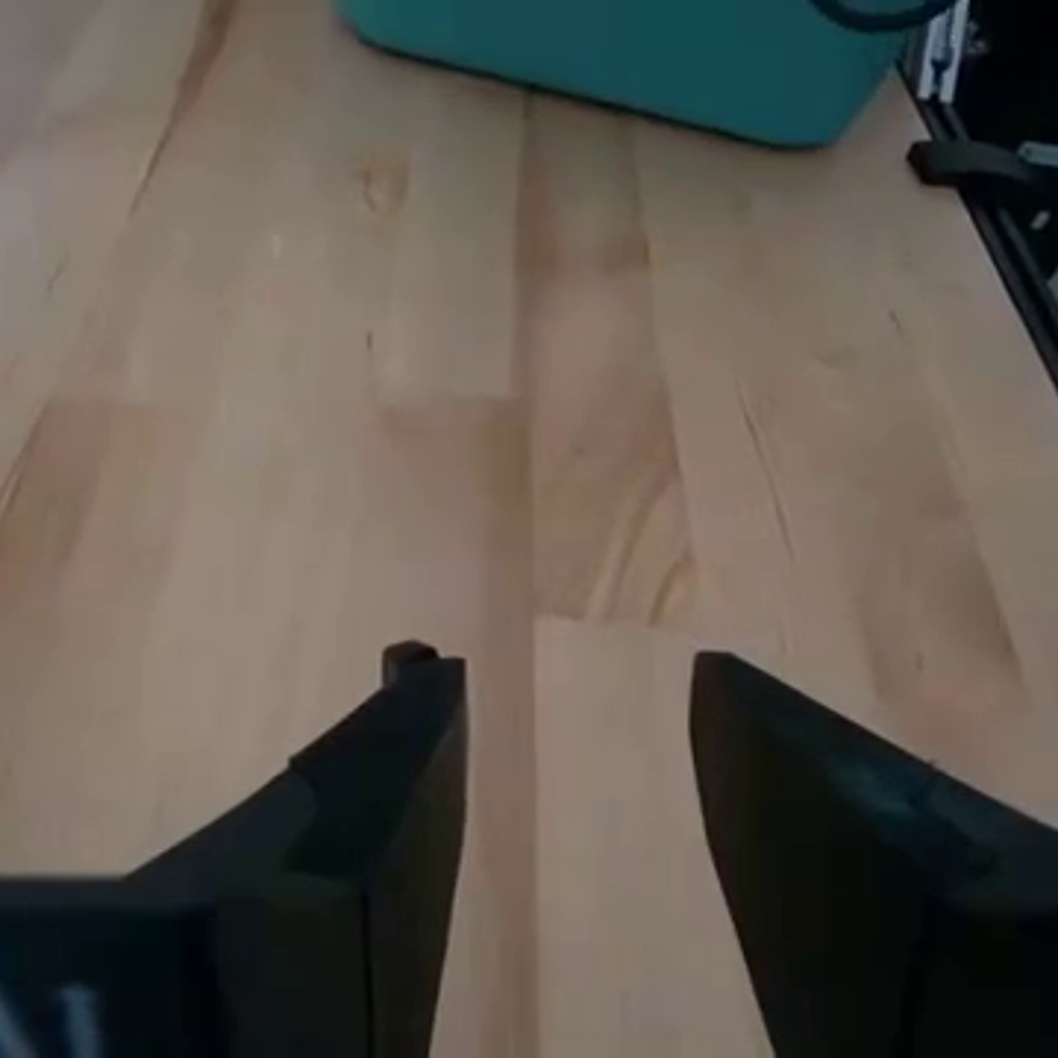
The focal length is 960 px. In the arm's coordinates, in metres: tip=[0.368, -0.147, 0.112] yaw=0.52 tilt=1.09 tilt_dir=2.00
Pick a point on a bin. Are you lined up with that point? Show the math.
Bin: at (621, 60)
Going straight down, the gripper lands at: (456, 1011)
Offset right in the picture ≈ 0.051 m
Offset up in the picture ≈ 0.366 m
Picture right, in the arm's axes = (cos(yaw), sin(yaw)) = (cos(0.52), sin(0.52)) = (0.868, 0.497)
Picture up, in the arm's axes = (-sin(yaw), cos(yaw)) = (-0.497, 0.868)
Move = offset right × picture right + offset up × picture up = 0.051 × (0.868, 0.497) + 0.366 × (-0.497, 0.868) = (-0.138, 0.343) m
Target = tip + move = (0.368, -0.147) + (-0.138, 0.343) = (0.230, 0.196) m
Length of the move = √((-0.138)² + 0.343²) = 0.370 m
Lined up (within 0.02 m)? 0.370 ≥ 0.02, so no
